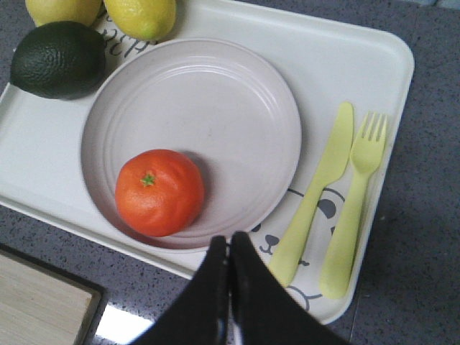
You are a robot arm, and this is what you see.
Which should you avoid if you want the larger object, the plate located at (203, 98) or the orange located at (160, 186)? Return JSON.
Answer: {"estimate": "the orange"}
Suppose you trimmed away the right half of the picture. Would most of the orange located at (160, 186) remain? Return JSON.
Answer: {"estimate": "yes"}
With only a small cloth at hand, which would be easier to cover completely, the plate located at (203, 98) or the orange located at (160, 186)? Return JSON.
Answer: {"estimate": "the orange"}
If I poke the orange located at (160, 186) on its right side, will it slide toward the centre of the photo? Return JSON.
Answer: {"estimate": "no"}
